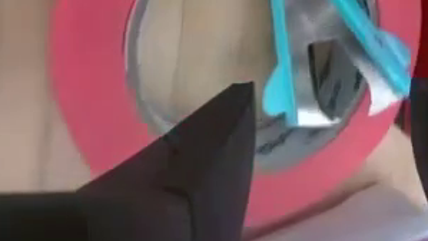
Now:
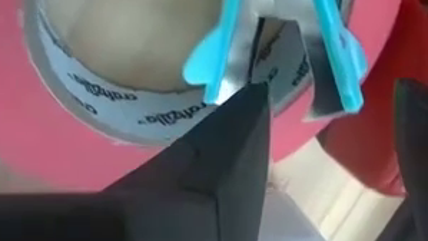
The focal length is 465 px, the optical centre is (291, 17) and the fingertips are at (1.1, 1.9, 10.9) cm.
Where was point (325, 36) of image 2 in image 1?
[362, 42]
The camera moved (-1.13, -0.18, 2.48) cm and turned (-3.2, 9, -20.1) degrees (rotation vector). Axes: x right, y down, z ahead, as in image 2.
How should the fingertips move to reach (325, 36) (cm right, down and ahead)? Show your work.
Same point in image 1: (362, 42)
Lens distortion: small
With the camera's turn undone = (362, 42) rotated by (3.2, -9, 20.1) degrees = (282, 26)
Parallax in x = 282 − 325 = -43 px
Pixels from centre = 282 − 291 = -9 px
Depth = (focal length × move right − pixels from centre × move ahead) / parallax = (465 × (-1.13) − (-9) × 2.48) / (-43) = (-525.45 − (-22.32)) / (-43) = -503.13 / (-43) = 11.7 cm
Right of the camera = (x − centre x) × depth / focal length = (325 − 291) × 11.7 / 465 = 0.9 cm
Down from the camera = (y − centre y) × depth / focal length = (36 − 17) × 11.7 / 465 = 0.5 cm
Offset = (right, down, depth) − fingertips = (0.9, 0.5, 11.7) − (1.1, 1.9, 10.9) = (-0.2, -1.4, 0.8) cm
Between the fingers? maybe
